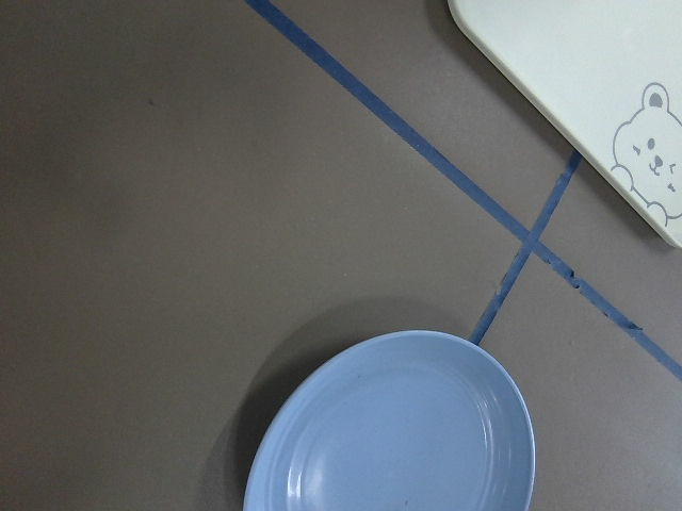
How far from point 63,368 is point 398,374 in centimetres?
19.1

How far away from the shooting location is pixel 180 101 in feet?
0.876

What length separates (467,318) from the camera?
1.131ft

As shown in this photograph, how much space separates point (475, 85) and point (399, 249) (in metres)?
0.124

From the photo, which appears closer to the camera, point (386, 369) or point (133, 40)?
point (133, 40)

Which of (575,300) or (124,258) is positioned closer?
(124,258)

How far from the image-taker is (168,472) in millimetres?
274

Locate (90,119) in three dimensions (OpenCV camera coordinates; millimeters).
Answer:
(-127, -70, 250)

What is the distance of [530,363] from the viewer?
1.213 ft

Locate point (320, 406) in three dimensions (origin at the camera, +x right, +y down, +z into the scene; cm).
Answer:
(-1.3, 8.8, 29.5)

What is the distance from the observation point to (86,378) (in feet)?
0.842

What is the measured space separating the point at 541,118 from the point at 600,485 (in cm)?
30.0

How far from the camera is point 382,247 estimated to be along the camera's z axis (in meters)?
0.317

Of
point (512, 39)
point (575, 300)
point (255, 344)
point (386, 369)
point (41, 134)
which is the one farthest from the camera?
point (575, 300)

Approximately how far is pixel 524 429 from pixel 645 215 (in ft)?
0.647

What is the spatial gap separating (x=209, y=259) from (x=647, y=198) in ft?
1.143

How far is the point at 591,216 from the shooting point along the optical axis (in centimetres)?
38.3

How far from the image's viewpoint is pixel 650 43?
1.281 feet

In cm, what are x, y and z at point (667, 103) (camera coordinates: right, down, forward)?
(26.6, -12.6, 40.2)

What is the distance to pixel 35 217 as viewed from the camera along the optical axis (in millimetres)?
244

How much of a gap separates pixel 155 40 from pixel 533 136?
25.6cm

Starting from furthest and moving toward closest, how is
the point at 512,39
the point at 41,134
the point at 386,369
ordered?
the point at 512,39 → the point at 386,369 → the point at 41,134

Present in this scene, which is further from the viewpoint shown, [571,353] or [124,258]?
[571,353]
